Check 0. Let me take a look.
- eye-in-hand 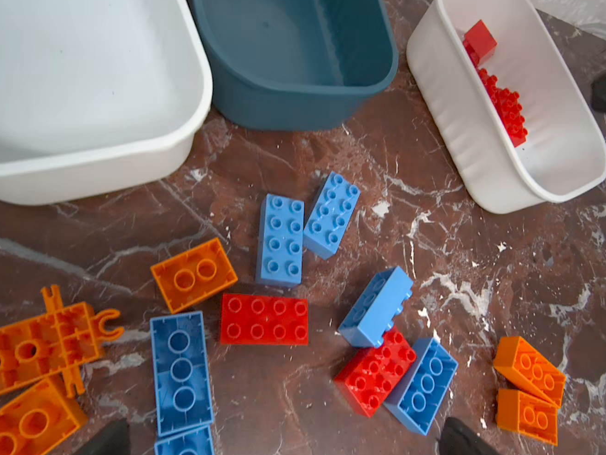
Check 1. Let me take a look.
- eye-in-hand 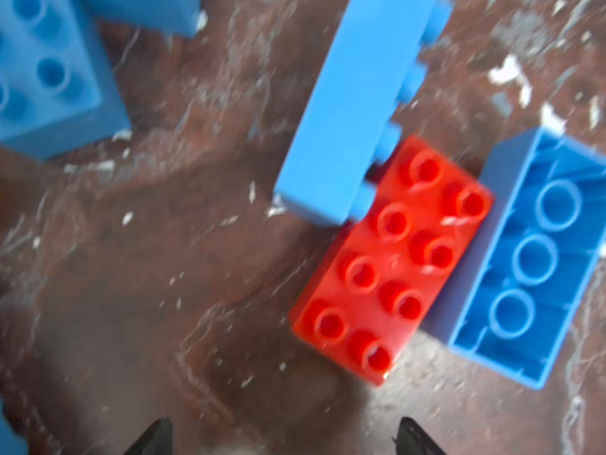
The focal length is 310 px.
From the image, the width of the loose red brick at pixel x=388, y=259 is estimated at 3 centimetres.
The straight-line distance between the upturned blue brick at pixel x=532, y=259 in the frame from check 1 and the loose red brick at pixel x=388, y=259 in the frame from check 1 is 4 centimetres.
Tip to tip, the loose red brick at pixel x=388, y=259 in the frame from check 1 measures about 7 centimetres.
